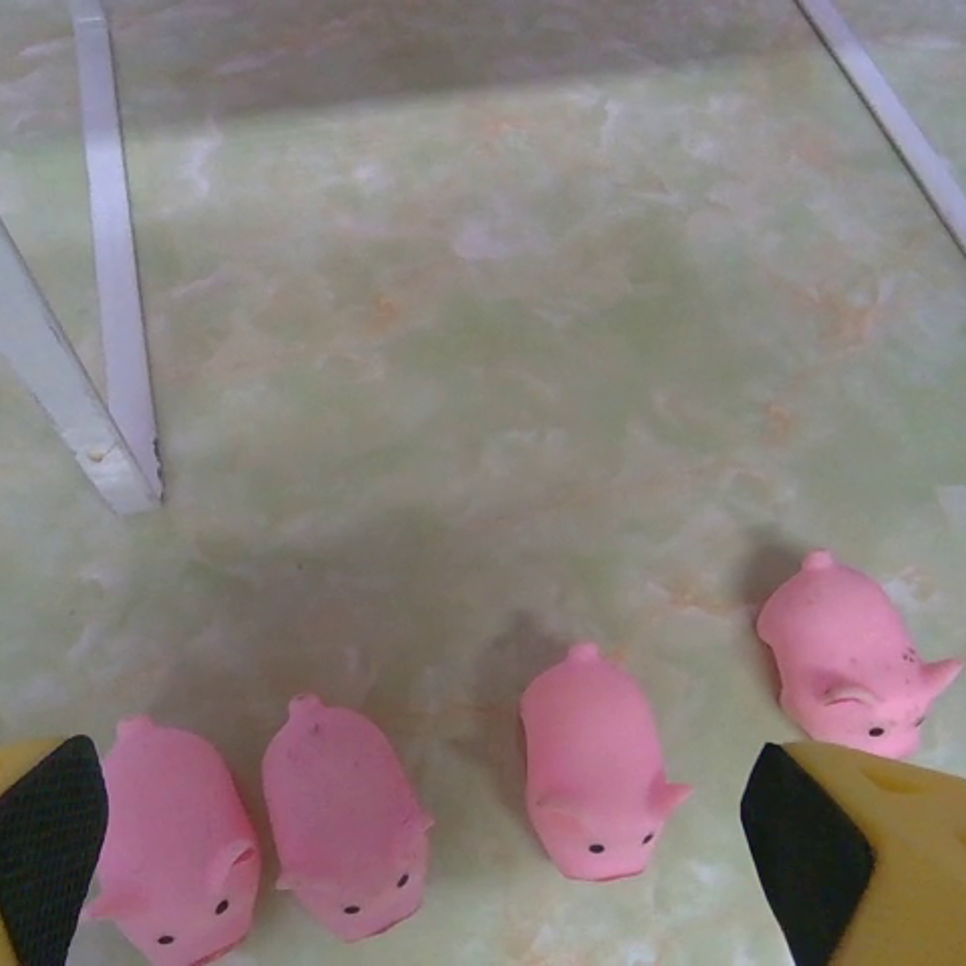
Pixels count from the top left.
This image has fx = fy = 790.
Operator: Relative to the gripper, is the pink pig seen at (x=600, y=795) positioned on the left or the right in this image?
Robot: right
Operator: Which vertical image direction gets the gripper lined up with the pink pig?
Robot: down
